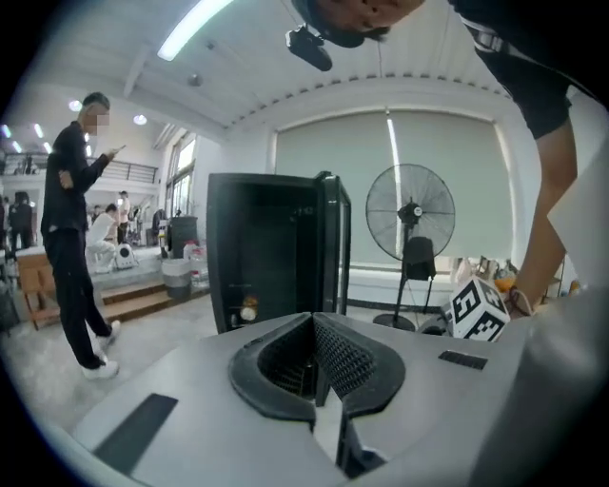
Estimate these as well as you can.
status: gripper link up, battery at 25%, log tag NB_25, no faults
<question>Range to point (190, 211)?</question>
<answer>Approximately 2.79m.</answer>
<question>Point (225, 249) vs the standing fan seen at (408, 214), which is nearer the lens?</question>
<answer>Looks like point (225, 249).</answer>
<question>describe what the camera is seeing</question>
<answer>A fisheye view over gripper jaws of a bright indoor space with a dark boxy cabinet, a fan, a cube with black and white markers, and several people around.</answer>
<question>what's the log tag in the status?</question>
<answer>NB_25</answer>
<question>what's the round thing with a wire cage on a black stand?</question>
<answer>a fan</answer>
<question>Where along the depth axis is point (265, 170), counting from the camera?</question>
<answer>1.92m or so.</answer>
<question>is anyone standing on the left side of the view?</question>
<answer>Yes, a person in dark clothes is standing there.</answer>
